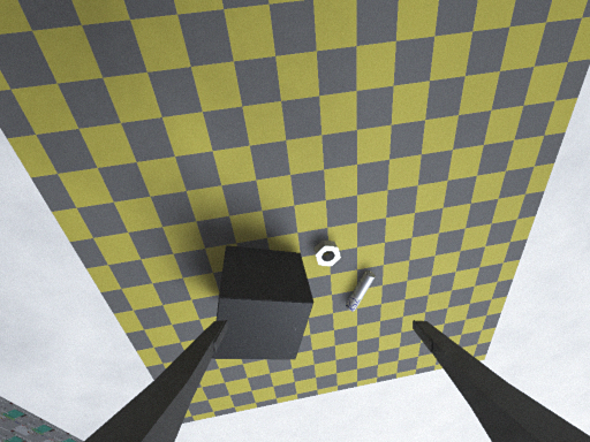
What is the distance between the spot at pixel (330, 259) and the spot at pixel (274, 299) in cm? 7.4
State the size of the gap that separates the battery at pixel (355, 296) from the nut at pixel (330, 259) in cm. 3.6
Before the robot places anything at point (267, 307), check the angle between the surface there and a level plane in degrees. 0
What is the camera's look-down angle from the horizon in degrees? 60
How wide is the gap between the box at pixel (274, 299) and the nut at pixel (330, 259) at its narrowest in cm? 1.2
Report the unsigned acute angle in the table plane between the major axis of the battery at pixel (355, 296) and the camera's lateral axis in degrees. 69
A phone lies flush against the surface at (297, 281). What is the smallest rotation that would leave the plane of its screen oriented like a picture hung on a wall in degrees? 0
